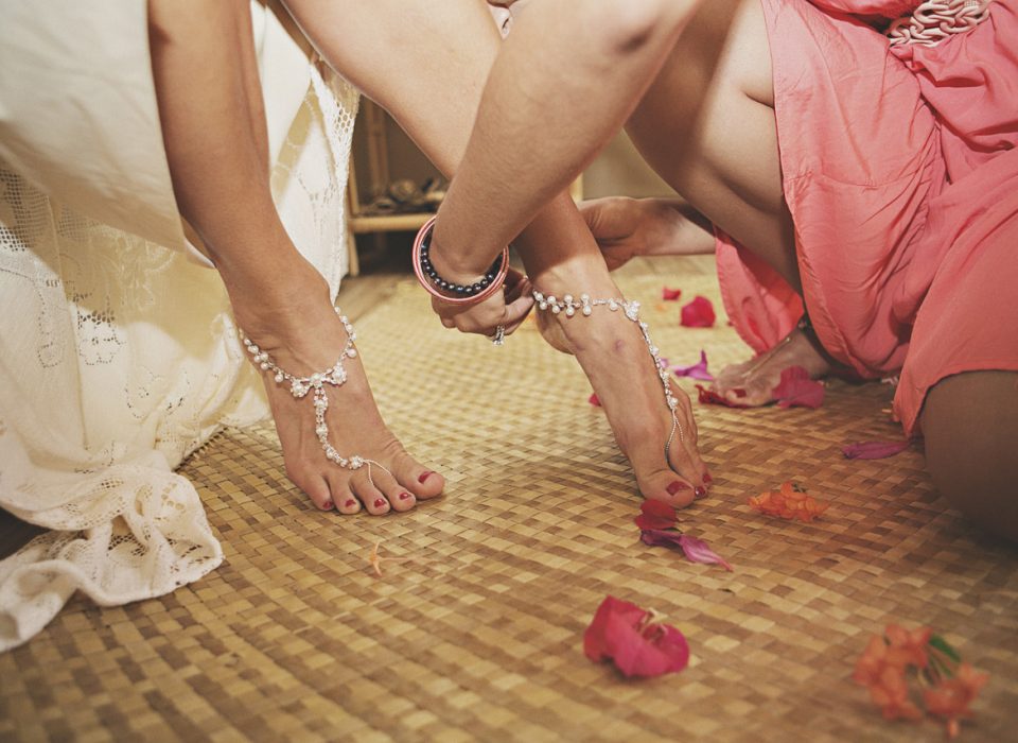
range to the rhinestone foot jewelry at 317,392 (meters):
1.057
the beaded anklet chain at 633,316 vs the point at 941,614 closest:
point at 941,614
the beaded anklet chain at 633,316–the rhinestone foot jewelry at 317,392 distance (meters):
0.251
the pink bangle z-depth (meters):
1.022
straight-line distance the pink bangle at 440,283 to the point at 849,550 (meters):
0.353
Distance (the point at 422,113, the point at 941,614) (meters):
0.526
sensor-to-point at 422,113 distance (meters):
1.052
